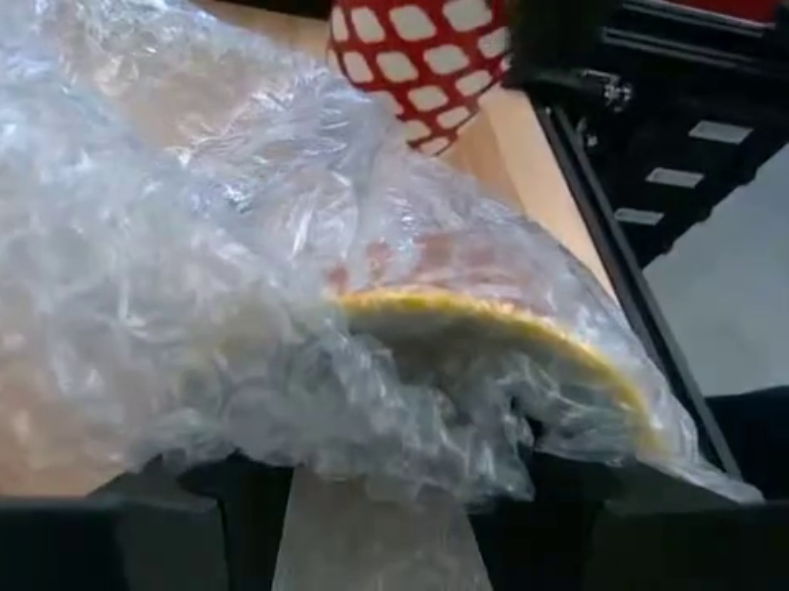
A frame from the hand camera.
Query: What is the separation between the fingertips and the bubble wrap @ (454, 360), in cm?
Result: About 3.0cm.
